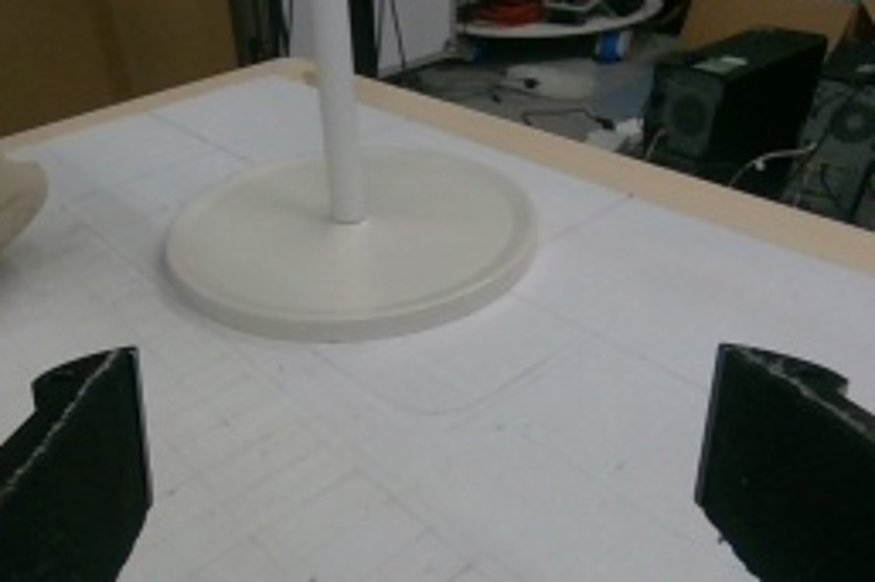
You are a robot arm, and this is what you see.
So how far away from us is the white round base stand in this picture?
~39.6cm.
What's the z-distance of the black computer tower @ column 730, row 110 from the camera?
~149.7cm.
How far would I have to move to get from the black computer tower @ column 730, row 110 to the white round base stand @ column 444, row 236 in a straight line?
~139.2cm.
